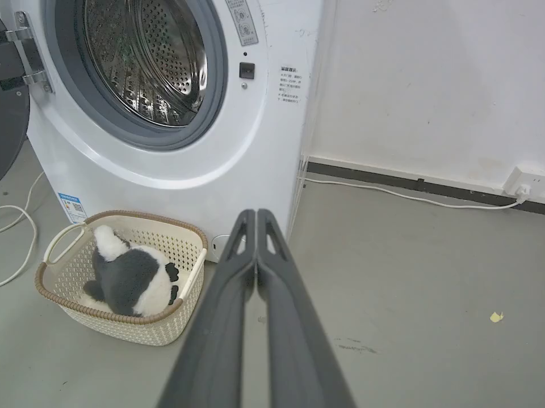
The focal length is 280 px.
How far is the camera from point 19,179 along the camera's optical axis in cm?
93.1

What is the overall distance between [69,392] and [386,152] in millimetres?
1049

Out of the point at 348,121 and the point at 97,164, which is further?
the point at 348,121

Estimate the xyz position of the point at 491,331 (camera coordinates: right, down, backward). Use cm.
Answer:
(48.6, 28.4, -64.0)

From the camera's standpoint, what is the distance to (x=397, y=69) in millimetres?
814

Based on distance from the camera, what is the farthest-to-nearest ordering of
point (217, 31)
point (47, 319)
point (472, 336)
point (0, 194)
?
point (0, 194), point (472, 336), point (47, 319), point (217, 31)

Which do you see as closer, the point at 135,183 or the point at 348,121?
the point at 135,183

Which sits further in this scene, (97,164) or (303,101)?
(97,164)

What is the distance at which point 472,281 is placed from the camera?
2.441ft

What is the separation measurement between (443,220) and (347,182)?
0.326 m

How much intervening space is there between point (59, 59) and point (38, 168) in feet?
2.494

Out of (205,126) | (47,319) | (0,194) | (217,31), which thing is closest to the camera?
(217,31)

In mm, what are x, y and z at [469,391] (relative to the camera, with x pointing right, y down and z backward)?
(374, 357, -541)

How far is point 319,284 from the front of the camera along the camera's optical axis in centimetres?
70.4

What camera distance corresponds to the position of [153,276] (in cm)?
53.5

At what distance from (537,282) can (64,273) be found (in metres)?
1.148

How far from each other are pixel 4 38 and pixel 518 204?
143.3cm

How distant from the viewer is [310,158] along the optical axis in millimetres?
1043

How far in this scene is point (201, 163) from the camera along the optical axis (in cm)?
51.9

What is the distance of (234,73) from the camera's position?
0.408 m

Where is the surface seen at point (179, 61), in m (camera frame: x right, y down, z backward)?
(-0.262, -0.404, -0.757)

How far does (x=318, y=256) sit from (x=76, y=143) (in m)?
0.644

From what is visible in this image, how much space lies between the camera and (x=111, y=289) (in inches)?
20.53
